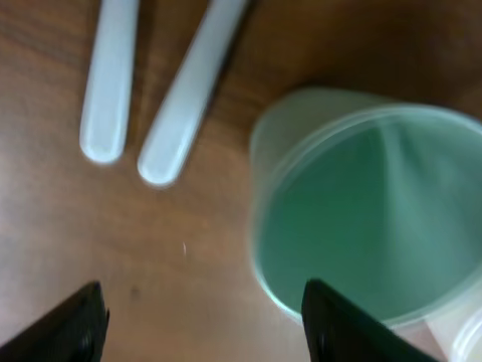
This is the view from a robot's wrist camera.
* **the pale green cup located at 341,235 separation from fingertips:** 7.1 cm
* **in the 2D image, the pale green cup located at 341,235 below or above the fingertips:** above
